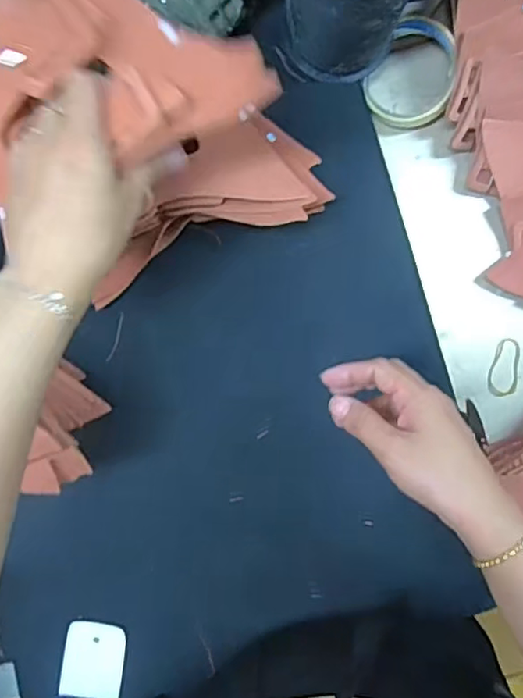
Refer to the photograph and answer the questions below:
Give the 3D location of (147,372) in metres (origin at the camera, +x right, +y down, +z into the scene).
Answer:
(-0.101, 0.022, 0.540)

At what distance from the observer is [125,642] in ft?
1.81

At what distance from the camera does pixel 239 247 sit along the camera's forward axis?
0.52 meters

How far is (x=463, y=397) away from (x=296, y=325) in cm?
17.6

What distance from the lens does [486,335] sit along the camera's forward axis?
1.842ft

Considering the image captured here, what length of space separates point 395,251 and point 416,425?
8.37 inches

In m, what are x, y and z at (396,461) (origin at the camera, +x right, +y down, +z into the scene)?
(0.083, 0.069, 0.362)

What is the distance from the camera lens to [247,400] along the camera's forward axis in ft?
1.77

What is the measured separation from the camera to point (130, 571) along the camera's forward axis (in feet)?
1.79

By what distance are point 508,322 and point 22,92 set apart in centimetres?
44.3

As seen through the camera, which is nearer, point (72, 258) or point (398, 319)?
point (72, 258)

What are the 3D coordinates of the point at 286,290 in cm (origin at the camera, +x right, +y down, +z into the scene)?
(2.3, -5.1, 53.0)

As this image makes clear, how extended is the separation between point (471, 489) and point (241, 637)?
294 mm

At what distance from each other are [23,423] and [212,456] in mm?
252

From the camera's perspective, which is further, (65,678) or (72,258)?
(65,678)

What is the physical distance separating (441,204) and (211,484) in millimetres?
338

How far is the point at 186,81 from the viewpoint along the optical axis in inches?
14.13

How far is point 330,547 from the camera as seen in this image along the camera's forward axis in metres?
0.54

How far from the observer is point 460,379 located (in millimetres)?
561

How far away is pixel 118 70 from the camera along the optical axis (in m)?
0.36
